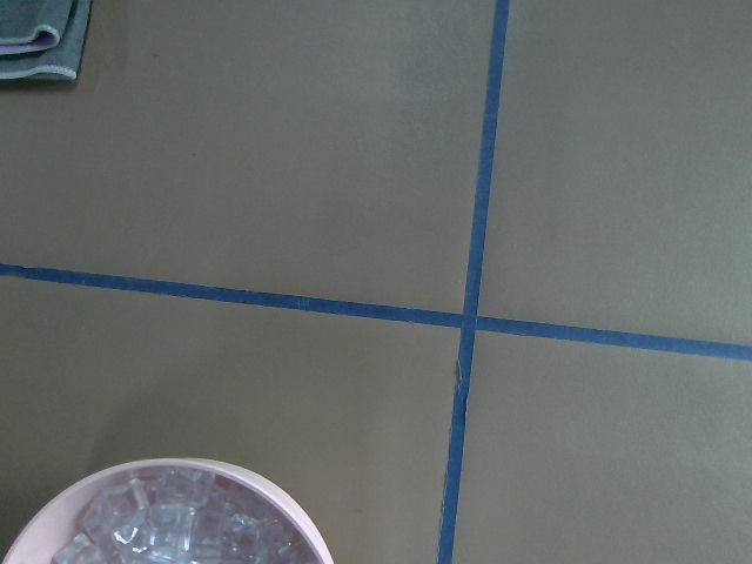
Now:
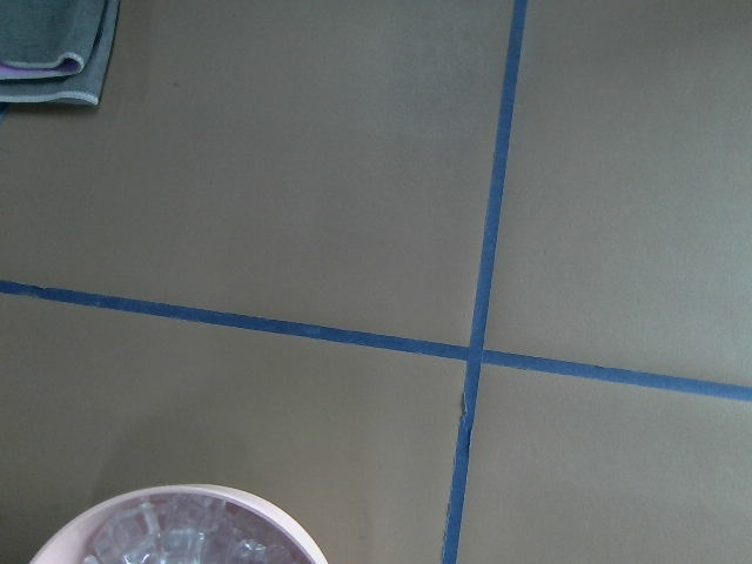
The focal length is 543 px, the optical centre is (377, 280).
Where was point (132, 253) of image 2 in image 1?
[116, 229]
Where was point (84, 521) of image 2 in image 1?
[71, 495]
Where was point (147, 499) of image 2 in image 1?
[136, 475]
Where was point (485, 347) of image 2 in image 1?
[479, 313]
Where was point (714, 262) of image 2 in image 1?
[715, 219]
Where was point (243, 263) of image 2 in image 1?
[229, 236]
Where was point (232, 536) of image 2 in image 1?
[223, 510]
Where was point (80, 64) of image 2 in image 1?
[56, 36]
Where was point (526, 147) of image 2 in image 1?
[517, 106]
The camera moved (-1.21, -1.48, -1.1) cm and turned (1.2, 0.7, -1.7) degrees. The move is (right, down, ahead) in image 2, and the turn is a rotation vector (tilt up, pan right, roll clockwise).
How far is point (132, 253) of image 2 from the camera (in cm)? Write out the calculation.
Same point in image 1: (116, 229)
Lens distortion: small
Without the rotation = (116, 229) rotated by (-1.2, -0.7, 1.7) degrees = (110, 232)
Shift in x = 110 − 132 = -22 px
Pixels from centre = 110 − 377 = -267 px
Depth = (focal length × move right − pixels from centre × move ahead) / shift = (543 × (-1.21) − (-267) × (-1.1)) / (-22) = (-657.03 − 293.7) / (-22) = -950.73 / (-22) = 43.2 cm
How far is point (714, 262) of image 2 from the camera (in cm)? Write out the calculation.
Same point in image 1: (715, 219)
Lens distortion: small
Without the rotation = (715, 219) rotated by (-1.2, -0.7, 1.7) degrees = (707, 241)
Shift in y = 241 − 262 = -21 px
Pixels from centre = 241 − 280 = -39 px
Depth = (focal length × move down − pixels from centre × move ahead) / shift = (543 × (-1.48) − (-39) × (-1.1)) / (-21) = (-803.64 − 42.9) / (-21) = -846.54 / (-21) = 40.3 cm
